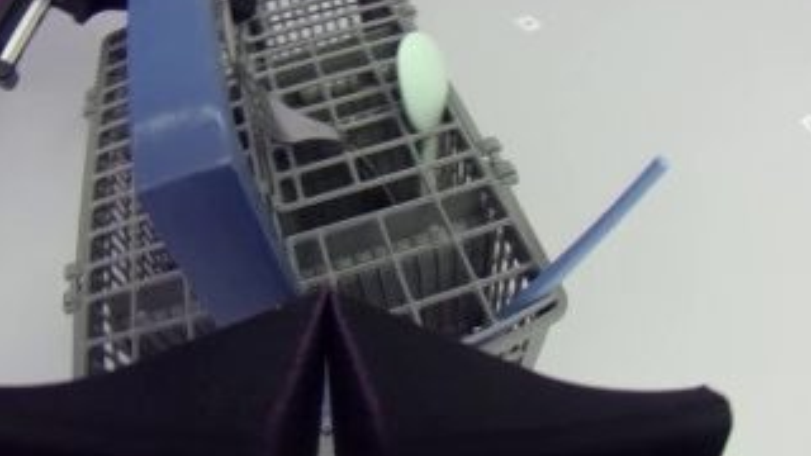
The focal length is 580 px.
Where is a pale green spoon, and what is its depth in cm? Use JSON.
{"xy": [419, 69], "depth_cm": 18.6}
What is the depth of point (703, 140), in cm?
31.5
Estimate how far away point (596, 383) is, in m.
0.236
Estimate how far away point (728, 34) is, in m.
0.373
